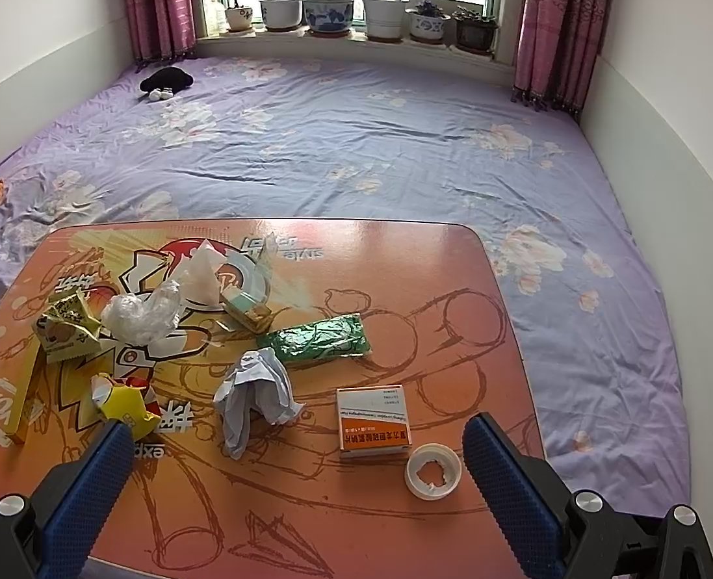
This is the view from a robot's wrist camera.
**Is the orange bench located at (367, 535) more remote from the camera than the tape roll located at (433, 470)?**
No

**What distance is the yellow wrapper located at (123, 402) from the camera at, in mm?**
About 243 mm

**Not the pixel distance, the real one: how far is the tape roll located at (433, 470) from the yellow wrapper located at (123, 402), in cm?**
About 22.8 cm

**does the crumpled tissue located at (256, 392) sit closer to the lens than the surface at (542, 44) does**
Yes

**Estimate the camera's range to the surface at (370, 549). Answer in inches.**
About 8.6 in

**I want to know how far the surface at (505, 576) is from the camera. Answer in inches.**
About 8.0 in

